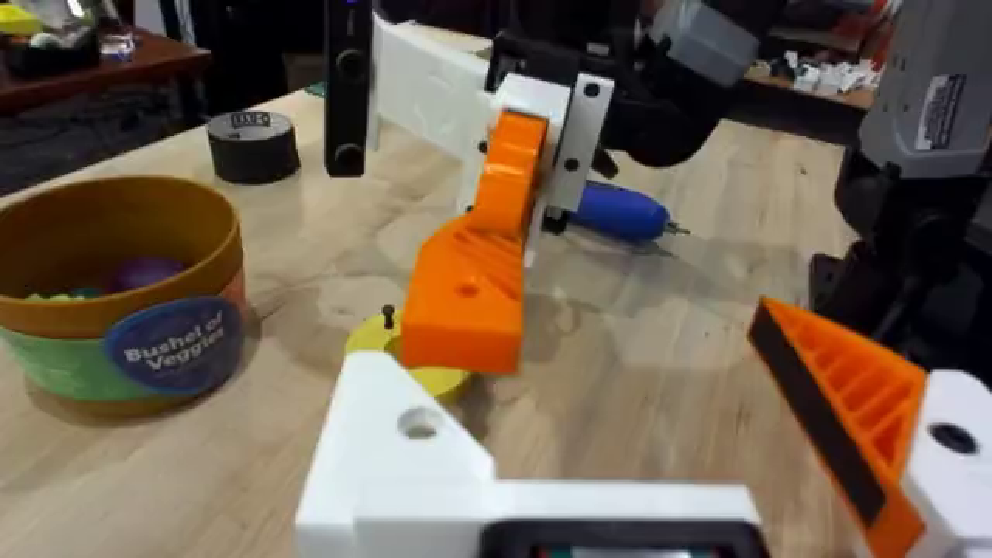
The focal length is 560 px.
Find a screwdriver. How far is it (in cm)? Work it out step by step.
Pixel: (620, 213)
Opposite edges: (615, 237), (629, 190)
Apparent size = √((629 − 615)² + (237 − 190)²) = 49 px
Actual size ≈ 4.8 cm
Distance from the camera = focal length × actual size ÷ apparent size = 560 × 4.8 ÷ 49 = 54.9 cm
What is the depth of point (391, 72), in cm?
35.5
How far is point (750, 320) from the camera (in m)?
0.477
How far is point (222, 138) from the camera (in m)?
0.569
